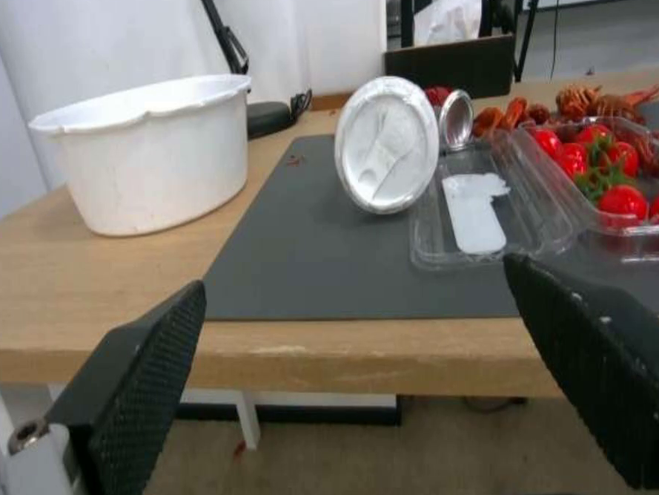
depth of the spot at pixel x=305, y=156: 19.8 in
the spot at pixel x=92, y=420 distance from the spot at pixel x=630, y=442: 4.1 in
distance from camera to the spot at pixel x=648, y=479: 2.7 in
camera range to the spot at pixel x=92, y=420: 2.7 in
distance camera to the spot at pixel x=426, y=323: 8.4 in
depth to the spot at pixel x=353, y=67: 29.1 in
